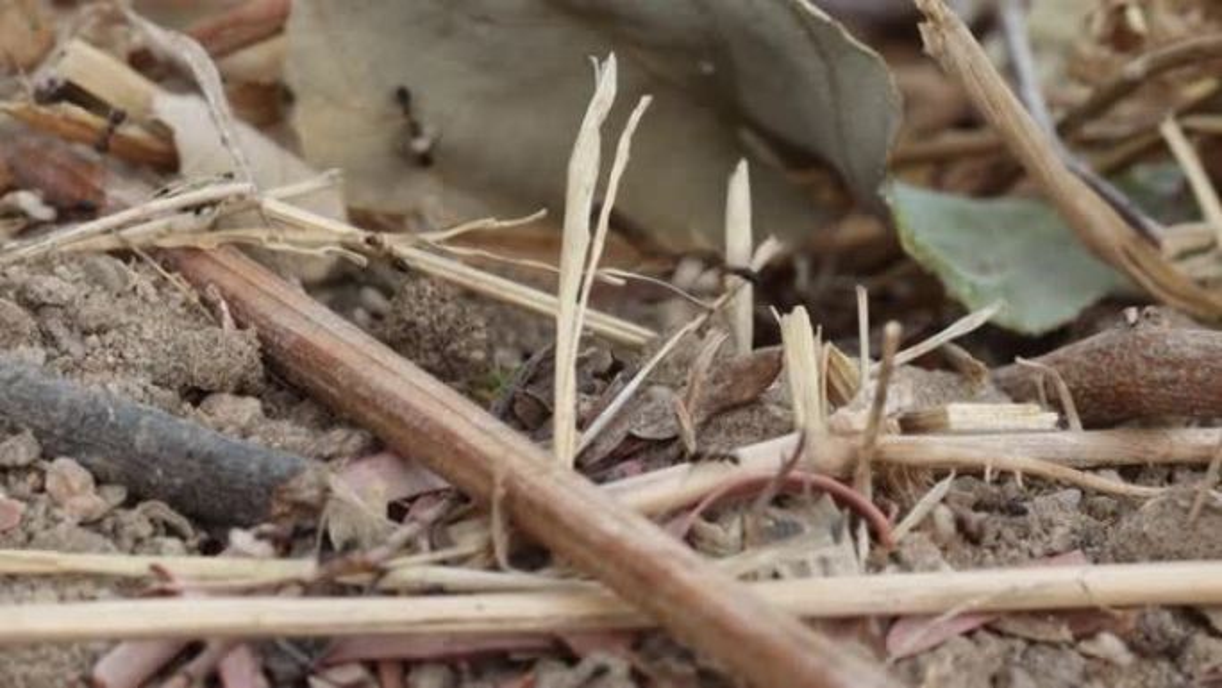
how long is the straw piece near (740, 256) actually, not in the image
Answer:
14 millimeters
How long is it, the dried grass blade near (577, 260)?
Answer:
27 millimeters
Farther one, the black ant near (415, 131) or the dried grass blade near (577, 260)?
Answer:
the black ant
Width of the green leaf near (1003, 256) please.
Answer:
10 millimeters
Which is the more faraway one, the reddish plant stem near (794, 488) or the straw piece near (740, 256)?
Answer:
the straw piece
